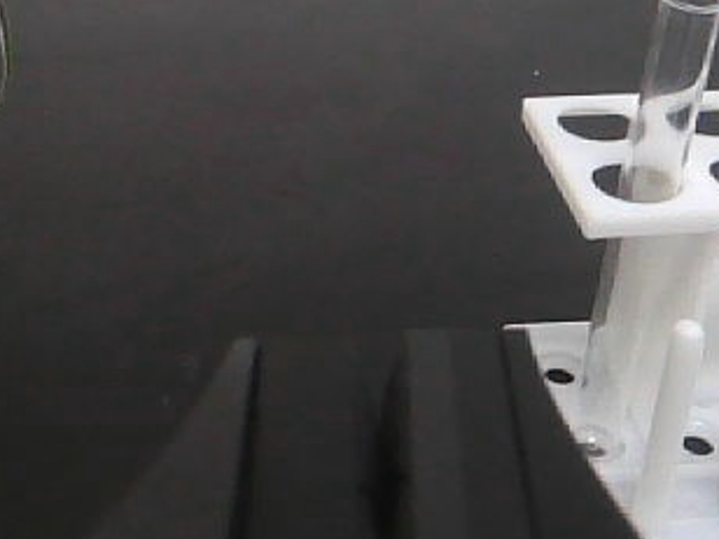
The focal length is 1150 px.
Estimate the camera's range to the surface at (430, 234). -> I'd estimate 44.5 cm.
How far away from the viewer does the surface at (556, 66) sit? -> 58.6 cm from the camera.
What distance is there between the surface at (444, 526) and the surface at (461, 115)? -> Estimated: 45.8 cm.
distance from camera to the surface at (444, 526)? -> It's about 8.6 cm away.
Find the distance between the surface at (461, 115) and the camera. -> I'd say 53.3 cm.
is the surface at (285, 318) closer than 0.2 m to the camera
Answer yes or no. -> no
